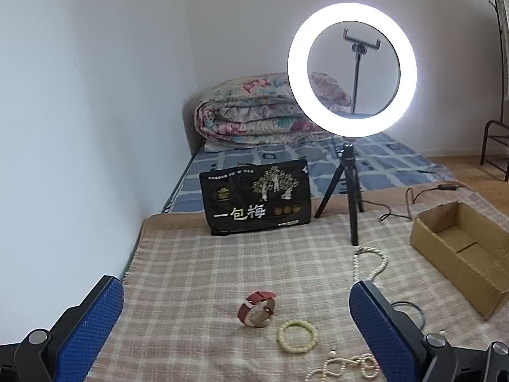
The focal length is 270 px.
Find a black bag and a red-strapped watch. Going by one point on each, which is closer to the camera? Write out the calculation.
Black bag: pixel (257, 198), depth ≈ 58.5 cm
Red-strapped watch: pixel (257, 308), depth ≈ 36.5 cm
Depths: 36.5 < 58.5
Closer: red-strapped watch
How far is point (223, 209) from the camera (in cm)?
58.9
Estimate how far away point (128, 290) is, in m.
0.469
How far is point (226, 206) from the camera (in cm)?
58.8
